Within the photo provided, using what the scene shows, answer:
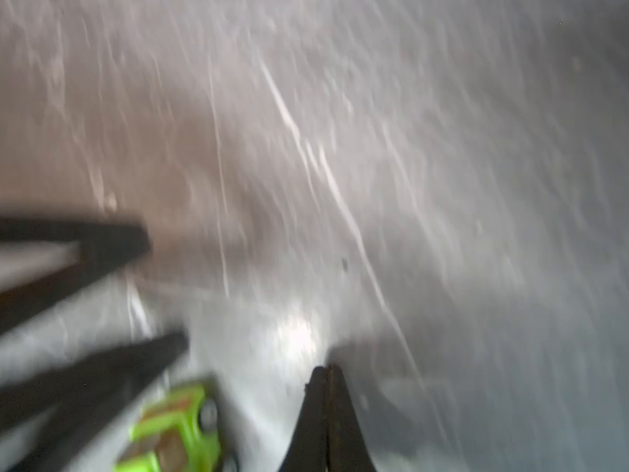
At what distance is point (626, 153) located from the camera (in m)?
0.07

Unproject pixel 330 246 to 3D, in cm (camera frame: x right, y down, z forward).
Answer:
(0.6, 0.3, 10.0)

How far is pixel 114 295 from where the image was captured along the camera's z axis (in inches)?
5.16

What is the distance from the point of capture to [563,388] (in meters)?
0.08

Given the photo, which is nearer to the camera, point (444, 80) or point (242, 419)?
point (444, 80)

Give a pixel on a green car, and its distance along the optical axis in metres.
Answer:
(178, 429), 0.103 metres

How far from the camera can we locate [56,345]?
0.470 feet

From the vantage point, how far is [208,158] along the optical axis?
0.370 feet

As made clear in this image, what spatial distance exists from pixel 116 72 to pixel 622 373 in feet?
0.72

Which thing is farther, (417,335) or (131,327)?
(131,327)

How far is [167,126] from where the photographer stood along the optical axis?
0.387 feet

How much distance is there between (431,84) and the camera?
0.285 ft

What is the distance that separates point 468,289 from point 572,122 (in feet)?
0.19

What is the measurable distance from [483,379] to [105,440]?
0.565ft

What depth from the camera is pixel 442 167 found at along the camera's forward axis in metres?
0.09

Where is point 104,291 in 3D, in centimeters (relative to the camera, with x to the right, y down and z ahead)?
(-10.0, 2.5, 13.3)

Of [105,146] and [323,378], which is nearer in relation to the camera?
[323,378]

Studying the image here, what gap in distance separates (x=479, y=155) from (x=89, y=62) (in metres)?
0.18
